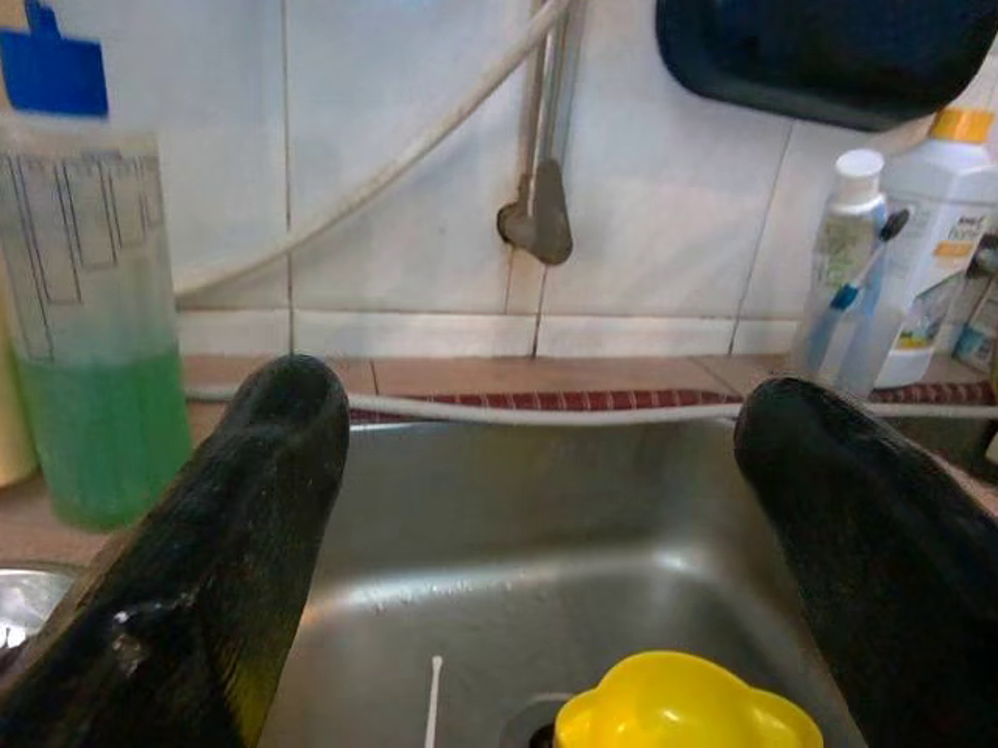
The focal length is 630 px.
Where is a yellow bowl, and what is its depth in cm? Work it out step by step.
Pixel: (686, 720)
Edge pixels: (571, 698), (786, 698)
Size in pixels = 786 − 571 = 215 px
Real size ≈ 12.9 cm
Distance = focal length × real size ÷ size in pixels = 630 × 12.9 ÷ 215 = 37.8 cm
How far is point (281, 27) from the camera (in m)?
0.381
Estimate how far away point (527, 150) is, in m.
0.435
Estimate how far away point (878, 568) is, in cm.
7.1
